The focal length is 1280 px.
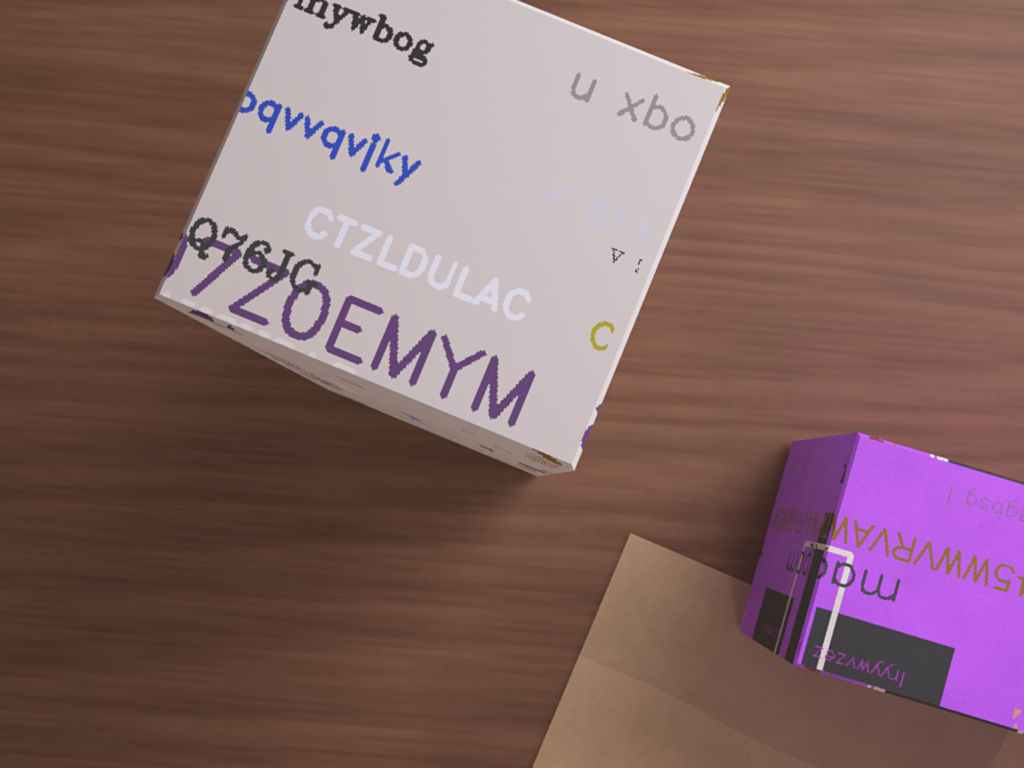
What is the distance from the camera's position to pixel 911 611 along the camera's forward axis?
333 millimetres

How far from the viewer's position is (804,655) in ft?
1.088

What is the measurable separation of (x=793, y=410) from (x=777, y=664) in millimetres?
81

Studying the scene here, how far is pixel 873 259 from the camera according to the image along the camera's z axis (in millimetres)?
419

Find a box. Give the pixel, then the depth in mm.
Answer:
(446, 213), 206 mm

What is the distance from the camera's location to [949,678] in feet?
1.087

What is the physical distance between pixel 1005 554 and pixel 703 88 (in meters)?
0.184

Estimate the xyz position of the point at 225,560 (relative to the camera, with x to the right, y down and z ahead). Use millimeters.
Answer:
(-91, 56, 410)

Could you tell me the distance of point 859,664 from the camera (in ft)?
1.088

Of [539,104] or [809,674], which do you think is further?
[809,674]

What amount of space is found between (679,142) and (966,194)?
24.6 cm

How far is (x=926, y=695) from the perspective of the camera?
1.086 ft

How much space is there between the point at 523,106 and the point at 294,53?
38mm

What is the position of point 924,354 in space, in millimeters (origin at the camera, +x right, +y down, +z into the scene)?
(134, -10, 416)

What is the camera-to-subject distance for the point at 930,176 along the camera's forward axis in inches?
16.57

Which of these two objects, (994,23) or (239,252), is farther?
(994,23)

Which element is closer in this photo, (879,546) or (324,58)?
(324,58)

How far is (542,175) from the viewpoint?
0.207 metres
